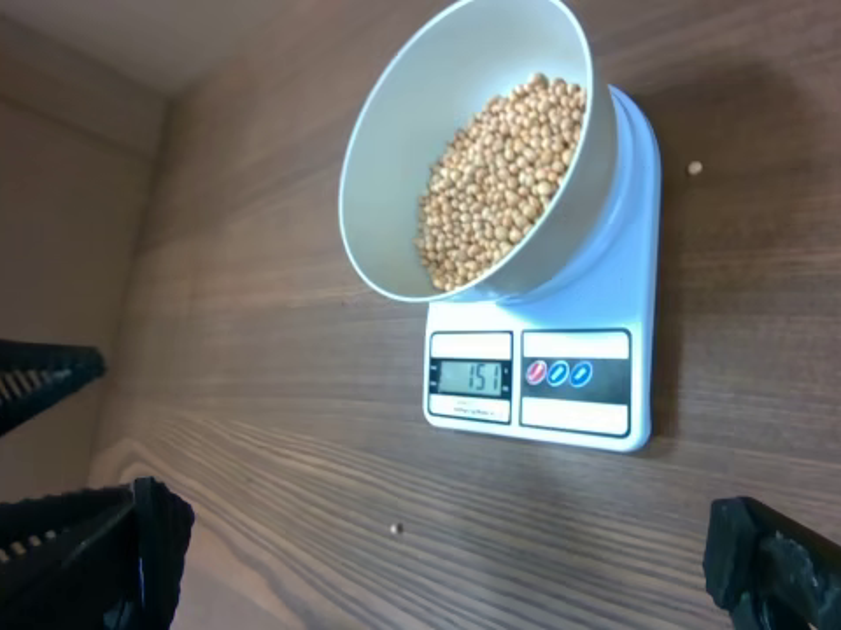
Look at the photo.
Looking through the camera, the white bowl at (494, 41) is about 32.5 centimeters away.
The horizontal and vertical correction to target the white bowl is 2.5 centimeters to the right and 7.9 centimeters up.
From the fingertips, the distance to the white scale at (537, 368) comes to 23.4 centimeters.
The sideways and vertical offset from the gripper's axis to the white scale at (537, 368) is 4.9 centimeters to the right and 9.1 centimeters down.
